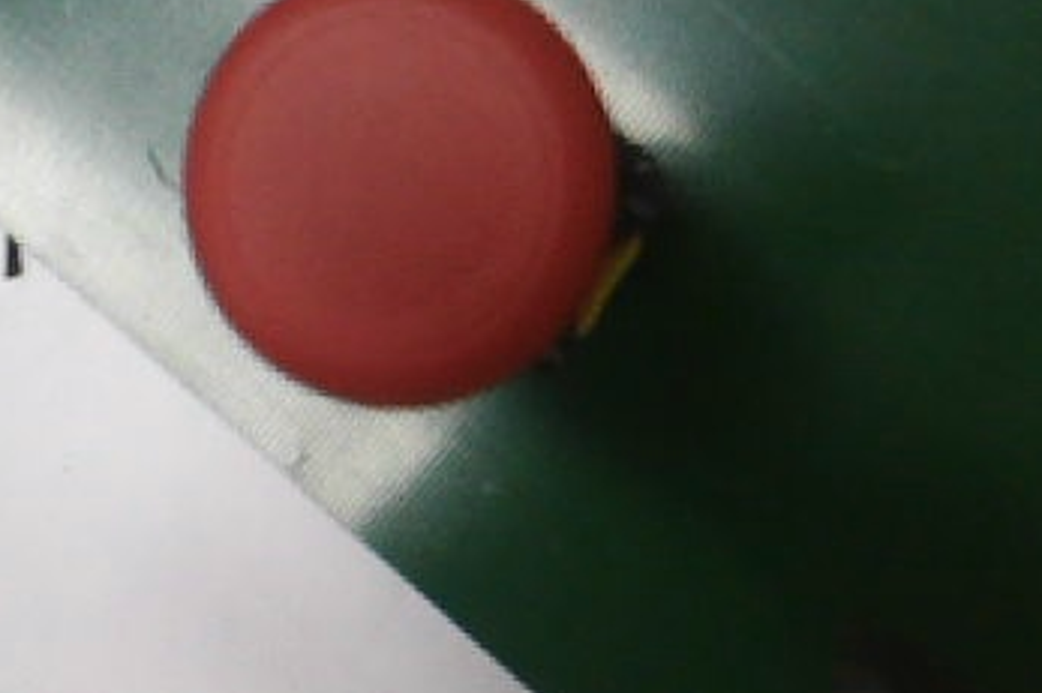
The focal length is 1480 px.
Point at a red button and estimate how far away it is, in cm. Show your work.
Location: (400, 154)
Edges: (187, 183), (614, 183)
Apparent size = 614 - 187 = 427 px
Real size ~ 2.6 cm
Distance from the camera = focal length * real size / apparent size = 1480 * 2.6 / 427 = 9.0 cm
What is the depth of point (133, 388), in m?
0.287
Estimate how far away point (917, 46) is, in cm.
18.6
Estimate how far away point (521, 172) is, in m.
0.088
